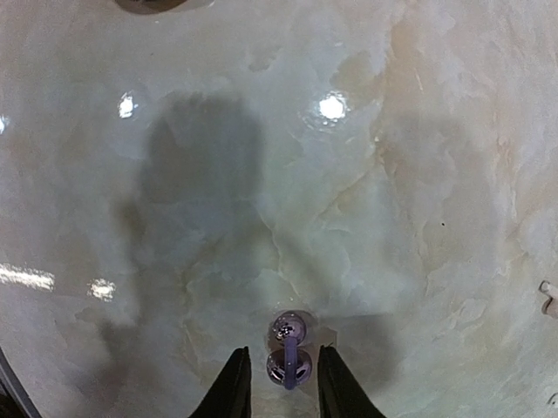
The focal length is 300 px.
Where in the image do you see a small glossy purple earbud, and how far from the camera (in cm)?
[289, 332], 10.9 cm

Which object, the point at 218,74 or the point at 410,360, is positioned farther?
the point at 410,360

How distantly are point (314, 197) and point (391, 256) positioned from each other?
38 millimetres

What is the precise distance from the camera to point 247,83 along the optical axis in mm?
90

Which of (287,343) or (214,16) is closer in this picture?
(214,16)

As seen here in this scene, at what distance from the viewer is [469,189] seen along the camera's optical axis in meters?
0.10

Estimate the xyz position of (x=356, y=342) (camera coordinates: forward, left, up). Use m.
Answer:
(0.115, -0.032, -0.057)

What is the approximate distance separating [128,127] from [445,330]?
157 millimetres

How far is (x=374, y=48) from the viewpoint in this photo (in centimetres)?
8.7

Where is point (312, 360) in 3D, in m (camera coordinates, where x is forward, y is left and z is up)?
(0.116, -0.014, -0.065)

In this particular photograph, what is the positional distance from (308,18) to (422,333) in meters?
0.14

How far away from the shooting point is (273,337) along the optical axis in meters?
0.11

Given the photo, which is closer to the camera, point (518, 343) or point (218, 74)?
point (218, 74)

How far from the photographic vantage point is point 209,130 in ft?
0.30

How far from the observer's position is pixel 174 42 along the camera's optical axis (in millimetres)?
85

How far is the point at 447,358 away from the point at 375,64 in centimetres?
13.9

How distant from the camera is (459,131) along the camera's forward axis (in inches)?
3.73

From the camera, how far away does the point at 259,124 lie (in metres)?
0.09
